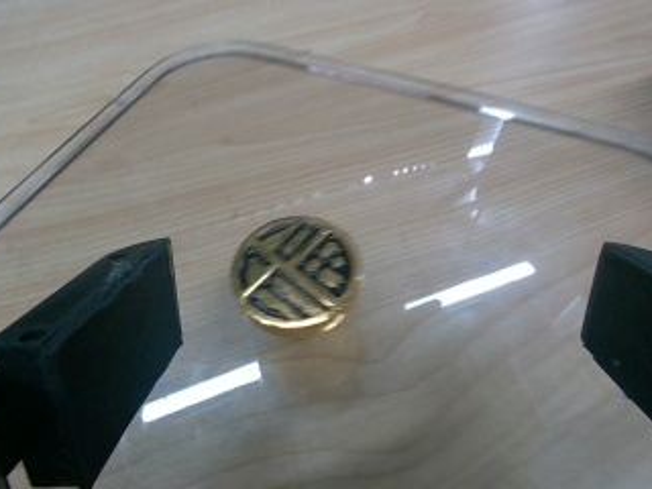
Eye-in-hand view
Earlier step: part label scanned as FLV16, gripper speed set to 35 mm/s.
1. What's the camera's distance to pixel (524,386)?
~124 millimeters
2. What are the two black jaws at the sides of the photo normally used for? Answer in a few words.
Gripping and picking up objects
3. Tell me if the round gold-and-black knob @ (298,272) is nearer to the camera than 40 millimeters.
no
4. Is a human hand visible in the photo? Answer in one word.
No
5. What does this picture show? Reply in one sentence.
A small round gold-and-black object sits on a shiny clear surface with a raised rim, over light wood grain.
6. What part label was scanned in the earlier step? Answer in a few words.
FLV16
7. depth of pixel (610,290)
~79 millimeters
